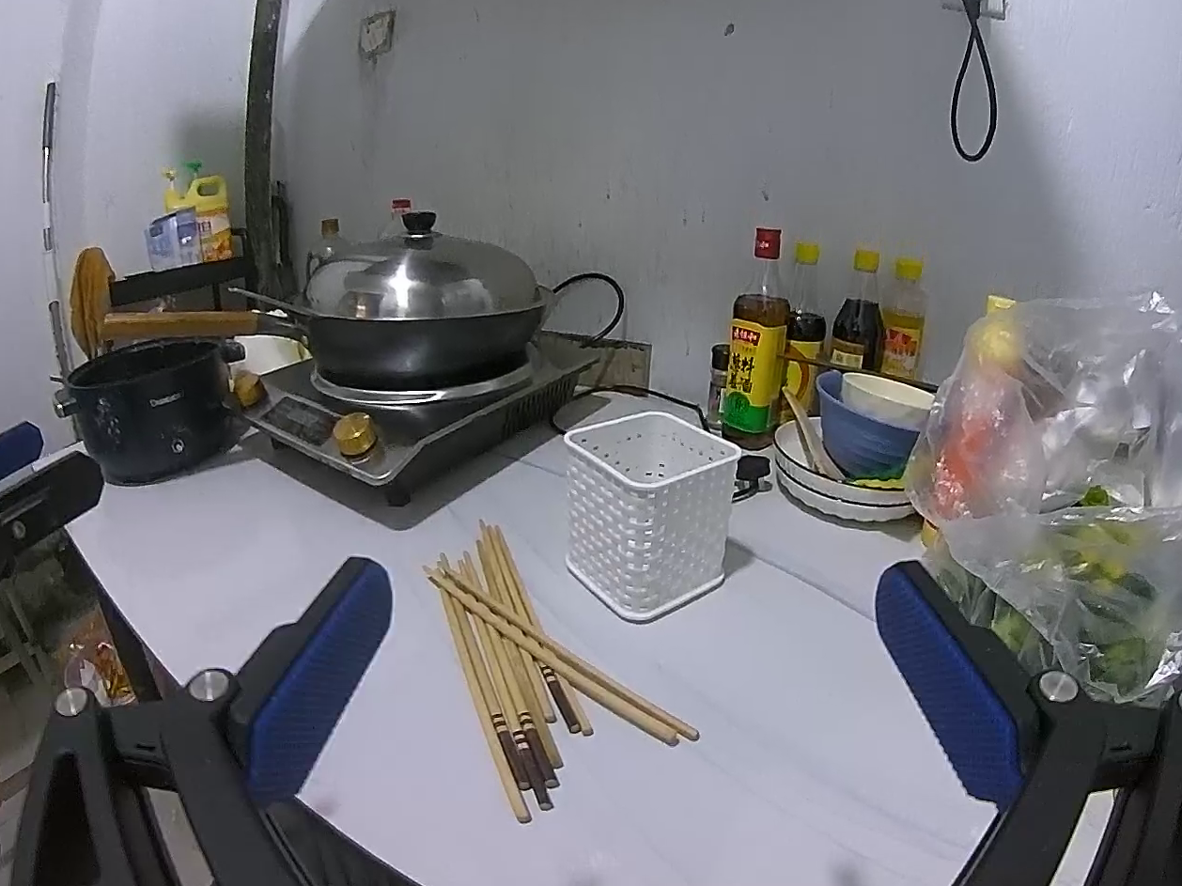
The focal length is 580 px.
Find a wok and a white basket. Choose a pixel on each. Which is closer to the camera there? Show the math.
Wok: pixel (383, 354), depth ≈ 54.4 cm
White basket: pixel (649, 494), depth ≈ 36.5 cm
Depths: 36.5 < 54.4
Answer: white basket
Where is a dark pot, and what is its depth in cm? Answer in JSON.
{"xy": [148, 410], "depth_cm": 48.0}
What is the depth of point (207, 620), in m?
0.33
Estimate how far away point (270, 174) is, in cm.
102.8
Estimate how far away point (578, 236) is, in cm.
85.3
